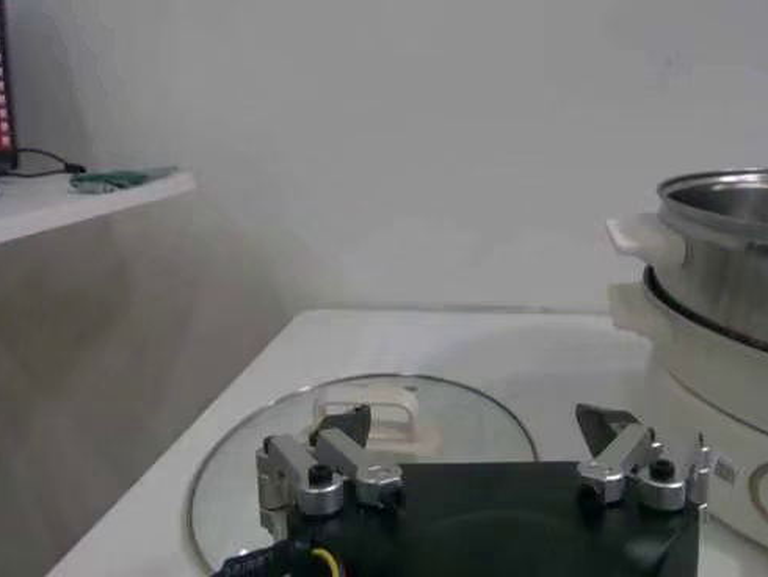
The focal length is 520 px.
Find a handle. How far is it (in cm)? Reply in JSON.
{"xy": [643, 239], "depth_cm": 35.6}
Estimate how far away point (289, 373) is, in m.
0.584
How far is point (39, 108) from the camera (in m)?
0.712
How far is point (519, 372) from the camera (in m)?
0.578
